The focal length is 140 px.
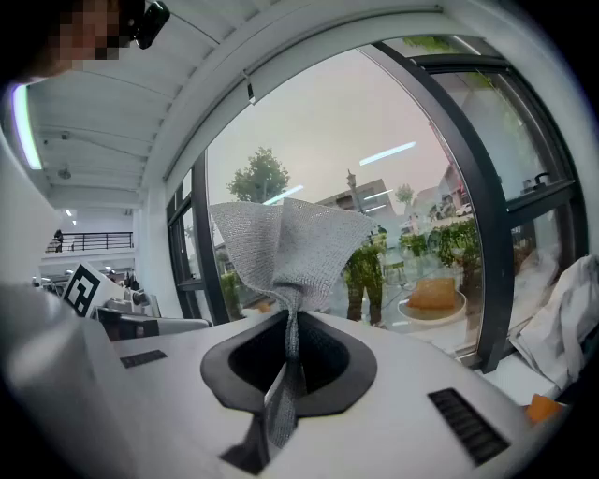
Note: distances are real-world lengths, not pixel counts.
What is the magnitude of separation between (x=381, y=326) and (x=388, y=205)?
0.557m

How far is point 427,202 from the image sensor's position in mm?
441

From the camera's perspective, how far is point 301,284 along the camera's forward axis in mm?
106

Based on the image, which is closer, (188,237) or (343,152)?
(343,152)

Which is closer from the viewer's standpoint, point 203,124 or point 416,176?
point 416,176

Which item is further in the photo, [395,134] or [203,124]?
[203,124]

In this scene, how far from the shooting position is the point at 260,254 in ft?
0.375

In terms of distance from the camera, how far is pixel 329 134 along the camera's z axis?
64.5 centimetres

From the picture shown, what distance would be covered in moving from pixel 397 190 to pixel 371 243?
0.259 m

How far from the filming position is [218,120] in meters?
0.786

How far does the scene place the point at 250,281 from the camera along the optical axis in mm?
110

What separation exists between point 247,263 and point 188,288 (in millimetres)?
1591

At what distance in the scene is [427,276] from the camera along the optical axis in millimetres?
446

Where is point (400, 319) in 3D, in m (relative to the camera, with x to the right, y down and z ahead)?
(0.463, 0.362, 0.504)

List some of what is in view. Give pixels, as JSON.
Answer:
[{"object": "glass", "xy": [374, 178]}]

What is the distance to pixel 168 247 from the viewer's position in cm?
139.4

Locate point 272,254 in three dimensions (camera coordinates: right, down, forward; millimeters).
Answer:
(-21, 12, 116)

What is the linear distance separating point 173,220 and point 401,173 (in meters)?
2.015
